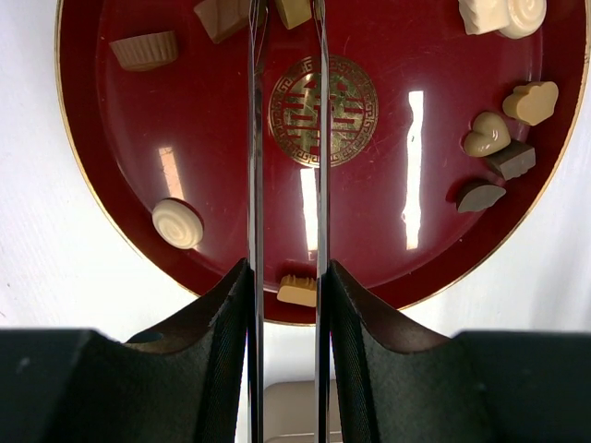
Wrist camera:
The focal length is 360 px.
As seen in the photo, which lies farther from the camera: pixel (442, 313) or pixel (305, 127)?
pixel (442, 313)
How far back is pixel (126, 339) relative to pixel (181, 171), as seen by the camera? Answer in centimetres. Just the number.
6
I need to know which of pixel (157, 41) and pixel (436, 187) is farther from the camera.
pixel (436, 187)
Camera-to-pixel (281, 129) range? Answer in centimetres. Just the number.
23
